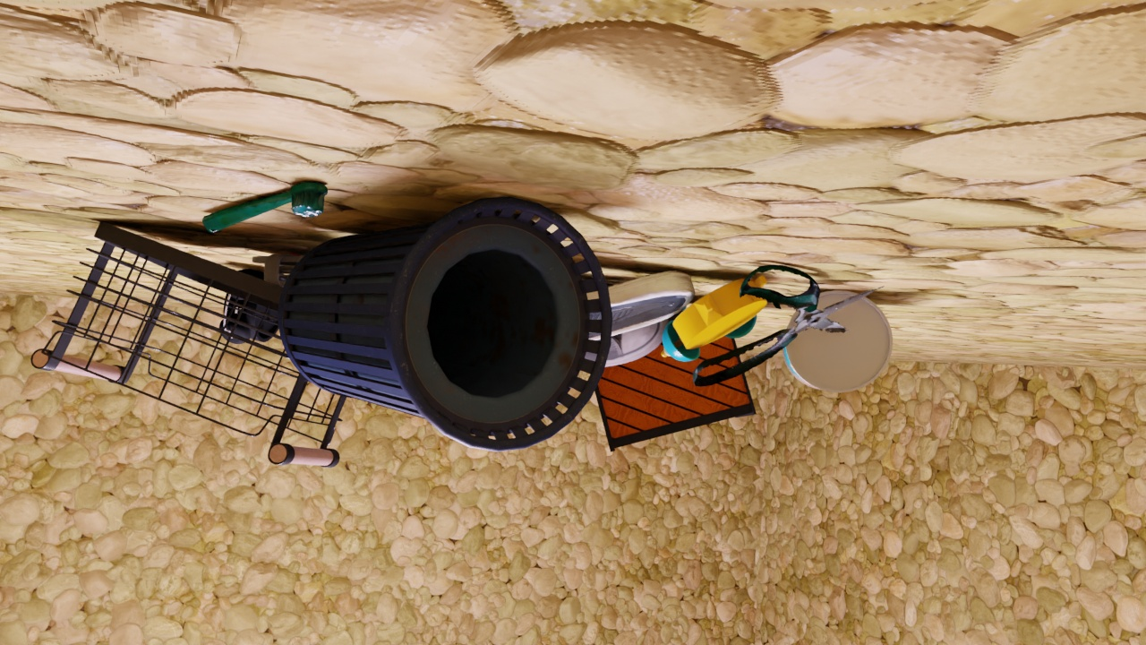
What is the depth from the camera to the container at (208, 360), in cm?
71.9
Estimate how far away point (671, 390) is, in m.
0.945
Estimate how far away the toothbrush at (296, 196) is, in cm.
52.1
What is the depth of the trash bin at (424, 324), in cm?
55.3
